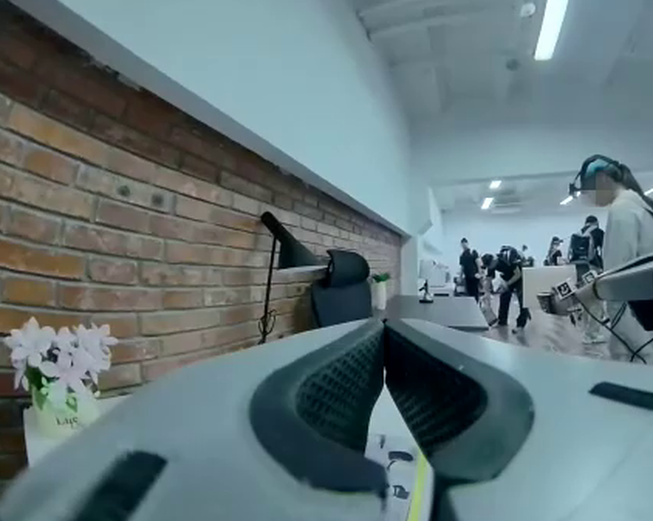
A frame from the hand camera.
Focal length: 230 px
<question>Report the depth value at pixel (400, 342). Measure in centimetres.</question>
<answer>It's 10.2 cm away.</answer>
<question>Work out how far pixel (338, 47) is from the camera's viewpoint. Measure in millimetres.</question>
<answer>Close to 933 mm.</answer>
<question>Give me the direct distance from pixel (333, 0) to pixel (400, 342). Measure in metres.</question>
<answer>About 1.623 m apart.</answer>
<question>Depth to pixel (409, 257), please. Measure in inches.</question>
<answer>It's about 108.4 in away.</answer>
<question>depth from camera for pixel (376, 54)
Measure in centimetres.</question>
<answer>That's 147.9 cm.</answer>
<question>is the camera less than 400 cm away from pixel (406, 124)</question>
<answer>yes</answer>
